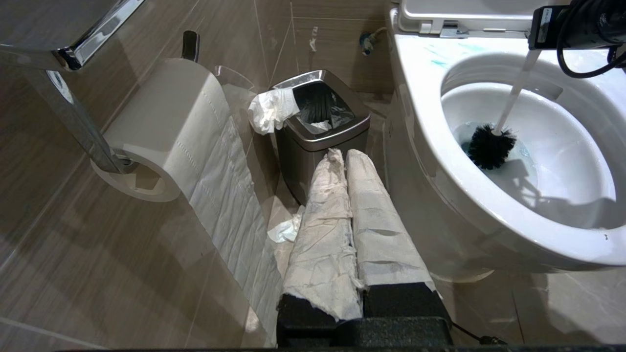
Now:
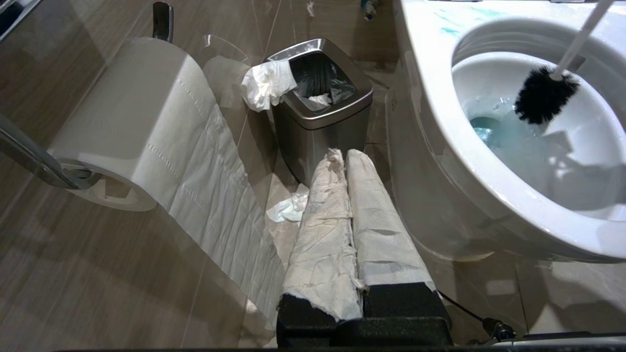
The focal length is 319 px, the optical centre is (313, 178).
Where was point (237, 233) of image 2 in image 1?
[243, 237]
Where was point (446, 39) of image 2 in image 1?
[435, 69]
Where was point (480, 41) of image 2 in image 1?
[467, 72]
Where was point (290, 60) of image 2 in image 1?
[294, 89]
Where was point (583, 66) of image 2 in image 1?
[561, 96]
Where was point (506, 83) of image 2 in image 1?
[492, 110]
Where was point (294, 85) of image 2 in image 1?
[297, 110]
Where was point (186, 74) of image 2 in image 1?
[209, 88]
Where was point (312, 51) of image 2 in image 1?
[314, 81]
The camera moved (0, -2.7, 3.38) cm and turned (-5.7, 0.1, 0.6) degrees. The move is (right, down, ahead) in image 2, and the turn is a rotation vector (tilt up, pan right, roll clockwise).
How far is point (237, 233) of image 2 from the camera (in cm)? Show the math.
In image 1: (243, 237)
Lens distortion: small
Without the rotation = (243, 237) rotated by (5.7, -0.1, -0.6) degrees = (244, 205)
Disparity in y = 205 − 233 = -28 px
Pixels from centre = 205 − 178 = 27 px
Depth = (focal length × move down − pixels from centre × move ahead) / disparity = (319 × (-2.7) − 27 × 3.38) / (-28) = (-861.3 − 91.26) / (-28) = -952.56 / (-28) = 34.0 cm
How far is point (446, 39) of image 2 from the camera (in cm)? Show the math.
In image 1: (435, 69)
Lens distortion: small
Without the rotation = (435, 69) rotated by (5.7, -0.1, -0.6) degrees = (438, 31)
Disparity in x = 438 − 446 = -8 px, too small to triangulate
Estimated depth ≈ 52.3 cm
